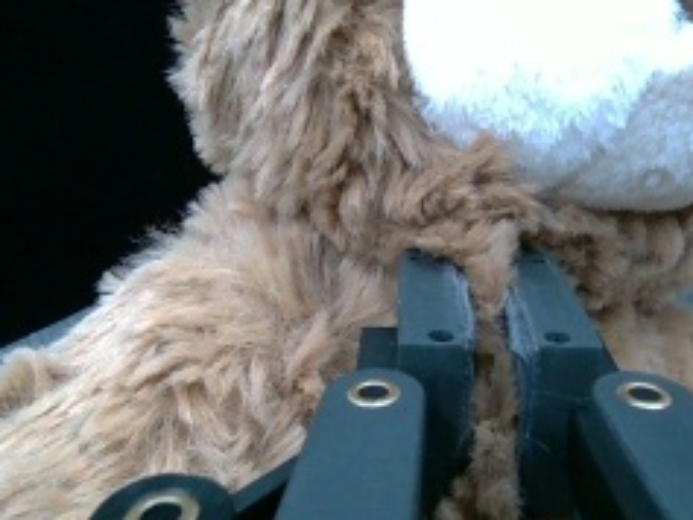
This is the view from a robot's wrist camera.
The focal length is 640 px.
Would you say the surface at 565,354 sits under 43 millimetres away from the camera?

no

the surface at 95,229 further from lens than the surface at 554,135

yes

Which one is closer up, the surface at 606,465 or the surface at 141,27?

the surface at 606,465

For this image, determine the depth of the surface at 115,211.

1324 millimetres

Find the depth of the surface at 176,354.

117 millimetres

How distant is the surface at 115,211 from the surface at 554,135?

1316 millimetres

